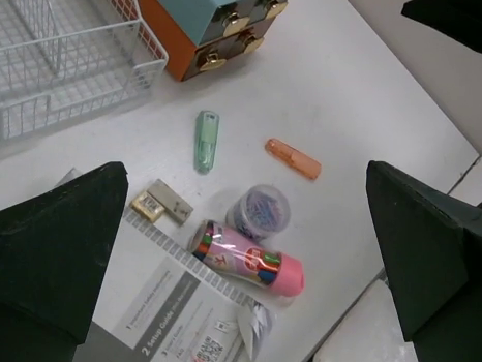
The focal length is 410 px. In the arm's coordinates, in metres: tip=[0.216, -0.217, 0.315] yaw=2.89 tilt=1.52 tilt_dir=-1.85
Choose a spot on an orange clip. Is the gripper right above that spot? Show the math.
Orange clip: at (305, 166)
Where the gripper would land: (116, 316)
Offset right in the image ≈ 0.215 m
Offset up in the image ≈ 0.209 m
Image right, in the arm's axes = (cos(yaw), sin(yaw)) = (cos(2.89), sin(2.89)) = (-0.969, 0.249)
Image up, in the arm's axes = (-sin(yaw), cos(yaw)) = (-0.249, -0.969)
Move = offset right · image right + offset up · image up = 0.215 · (-0.969, 0.249) + 0.209 · (-0.249, -0.969) = (-0.260, -0.149) m
Goal = tip + move = (0.216, -0.217) + (-0.260, -0.149) = (-0.044, -0.366) m
Length of the move = √((-0.260)² + (-0.149)²) = 0.300 m
Lined up (within 0.02 m)? 0.300 ≥ 0.02, so no
